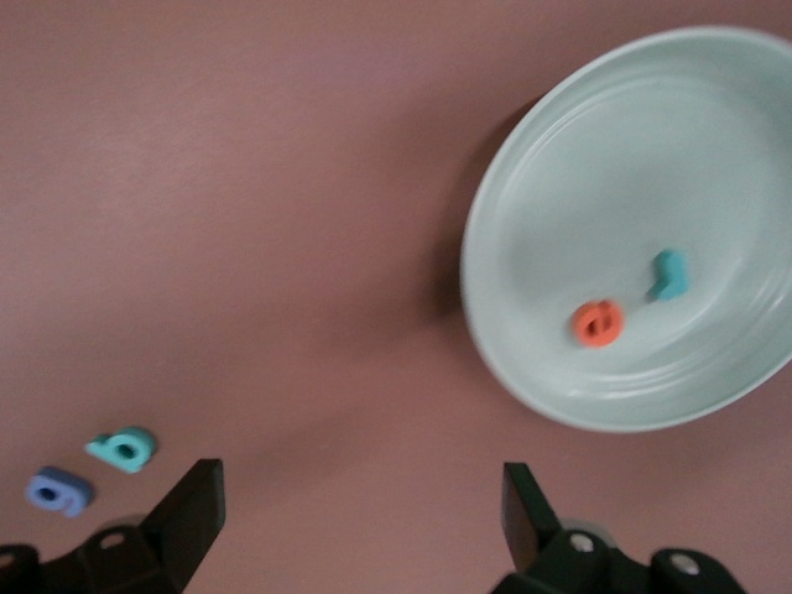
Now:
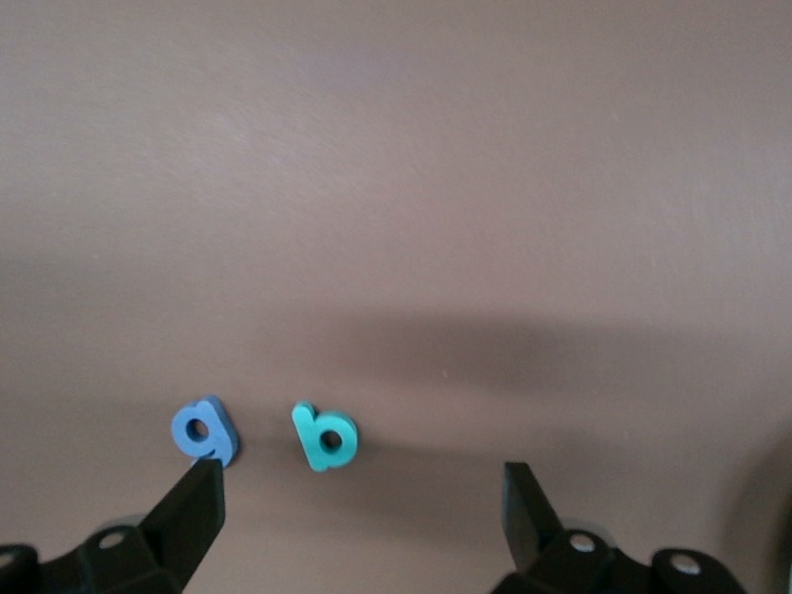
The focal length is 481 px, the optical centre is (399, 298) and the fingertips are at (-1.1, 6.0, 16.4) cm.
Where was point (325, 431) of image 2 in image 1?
[117, 447]
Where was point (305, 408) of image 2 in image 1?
[93, 442]
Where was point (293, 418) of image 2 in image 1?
[92, 452]
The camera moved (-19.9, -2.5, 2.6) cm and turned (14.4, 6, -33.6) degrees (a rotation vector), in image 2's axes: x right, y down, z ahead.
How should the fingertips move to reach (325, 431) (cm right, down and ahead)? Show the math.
Match in image 1: (117, 447)
Lens distortion: small
With the camera's turn undone = (117, 447) rotated by (-14.4, -6, 33.6) degrees = (-56, 368)
Disparity in x = -56 - 325 = -381 px
Pixels from centre = -56 - 399 = -455 px
Depth = (focal length * move right - pixels from centre * move ahead) / disparity = (481 * (-19.9) - (-455) * 2.6) / (-381) = (-9571.9 - (-1183)) / (-381) = -8388.9 / (-381) = 22.0 cm
Right of the camera = (x - centre x) * depth / focal length = (325 - 399) * 22.0 / 481 = -3.4 cm
Down from the camera = (y - centre y) * depth / focal length = (431 - 298) * 22.0 / 481 = 6.1 cm
Offset = (right, down, depth) - fingertips = (-3.4, 6.1, 22.0) - (-1.1, 6.0, 16.4) = (-2.3, 0.1, 5.6) cm
Between the fingers? no
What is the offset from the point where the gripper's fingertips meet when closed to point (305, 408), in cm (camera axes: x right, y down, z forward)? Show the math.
Match in image 1: (93, 442)
Lens distortion: small
With the camera's turn undone = (93, 442) rotated by (-14.4, -6, 33.6) degrees = (-75, 347)
Disparity in x = -75 - 305 = -380 px
Pixels from centre = -75 - 399 = -474 px
Depth = (focal length * move right - pixels from centre * move ahead) / disparity = (481 * (-19.9) - (-474) * 2.6) / (-380) = (-9571.9 - (-1232.4)) / (-380) = -8339.5 / (-380) = 21.9 cm
Right of the camera = (x - centre x) * depth / focal length = (305 - 399) * 21.9 / 481 = -4.3 cm
Down from the camera = (y - centre y) * depth / focal length = (408 - 298) * 21.9 / 481 = 5.0 cm
Offset = (right, down, depth) - fingertips = (-4.3, 5.0, 21.9) - (-1.1, 6.0, 16.4) = (-3.2, -1.0, 5.5) cm
Between the fingers? no
